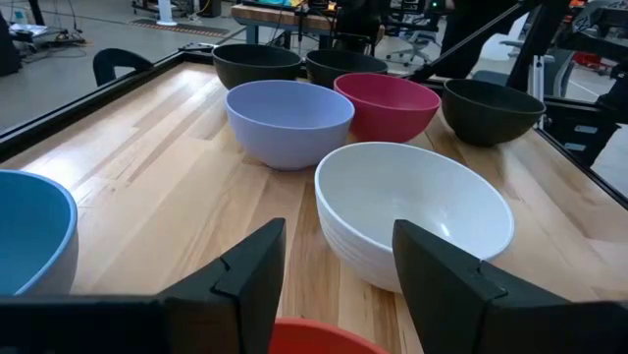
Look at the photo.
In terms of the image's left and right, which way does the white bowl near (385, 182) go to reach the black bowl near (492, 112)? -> right
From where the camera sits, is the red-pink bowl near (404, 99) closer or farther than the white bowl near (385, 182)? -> farther
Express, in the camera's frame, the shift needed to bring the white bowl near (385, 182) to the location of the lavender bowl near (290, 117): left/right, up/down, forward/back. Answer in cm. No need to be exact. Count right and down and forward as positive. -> [-10, -9, 12]
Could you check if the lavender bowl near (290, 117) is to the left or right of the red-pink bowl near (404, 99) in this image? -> left
